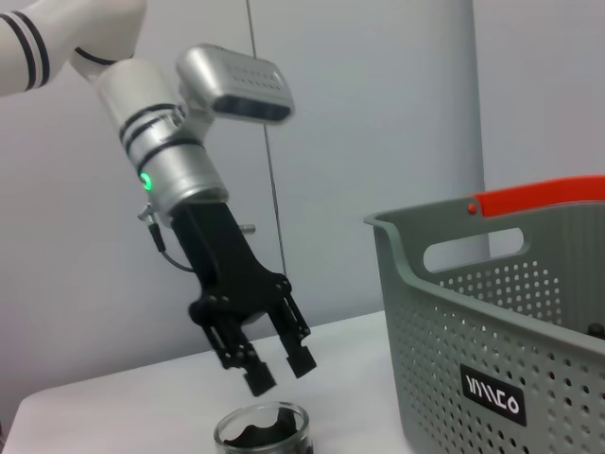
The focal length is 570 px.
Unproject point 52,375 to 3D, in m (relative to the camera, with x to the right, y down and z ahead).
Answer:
(-0.349, 0.201, 0.788)

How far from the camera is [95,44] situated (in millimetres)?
497

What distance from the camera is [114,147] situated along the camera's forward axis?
2.537 feet

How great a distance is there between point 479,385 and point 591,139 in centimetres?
43.7

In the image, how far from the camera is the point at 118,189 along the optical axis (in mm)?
781

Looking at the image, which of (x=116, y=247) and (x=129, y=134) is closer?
(x=129, y=134)

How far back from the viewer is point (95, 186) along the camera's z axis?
0.772 metres

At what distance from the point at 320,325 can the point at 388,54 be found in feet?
1.369

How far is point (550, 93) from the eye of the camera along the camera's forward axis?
28.67 inches

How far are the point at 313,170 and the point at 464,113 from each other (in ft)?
0.865

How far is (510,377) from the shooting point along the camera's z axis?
329mm

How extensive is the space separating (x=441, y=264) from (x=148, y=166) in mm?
578

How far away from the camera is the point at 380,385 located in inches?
24.43

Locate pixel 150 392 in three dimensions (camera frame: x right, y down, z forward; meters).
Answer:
(-0.186, 0.193, 0.680)

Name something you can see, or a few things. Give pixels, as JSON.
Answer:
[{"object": "glass teacup", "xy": [262, 434]}]

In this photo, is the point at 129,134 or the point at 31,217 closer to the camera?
the point at 129,134

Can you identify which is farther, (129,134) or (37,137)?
(37,137)

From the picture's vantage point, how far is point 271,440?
0.465 meters
